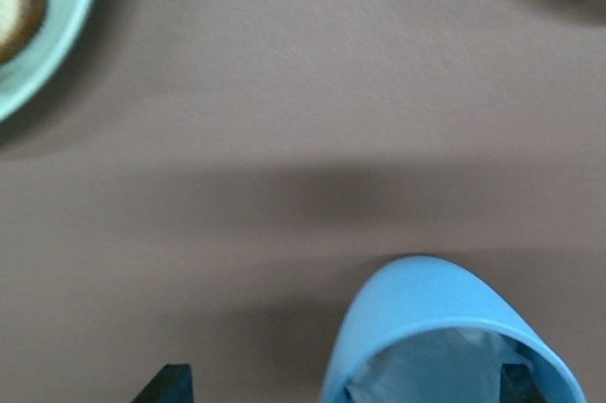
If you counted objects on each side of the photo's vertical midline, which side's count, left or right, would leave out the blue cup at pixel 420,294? left
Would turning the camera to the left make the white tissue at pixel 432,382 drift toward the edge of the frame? yes
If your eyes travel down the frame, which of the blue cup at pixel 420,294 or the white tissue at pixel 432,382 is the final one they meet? the white tissue
